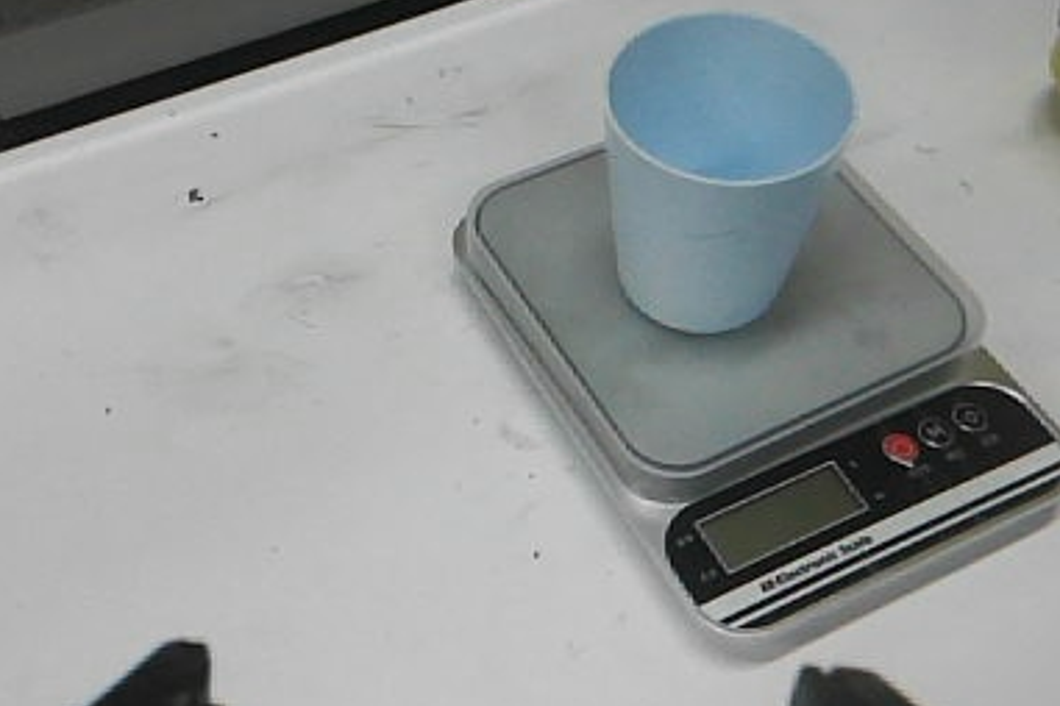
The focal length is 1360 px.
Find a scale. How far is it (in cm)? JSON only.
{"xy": [802, 462], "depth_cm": 44.9}
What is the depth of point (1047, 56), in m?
0.61
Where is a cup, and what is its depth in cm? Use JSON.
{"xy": [730, 107], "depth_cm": 44.8}
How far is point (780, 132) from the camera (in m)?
0.44
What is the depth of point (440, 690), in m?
0.42
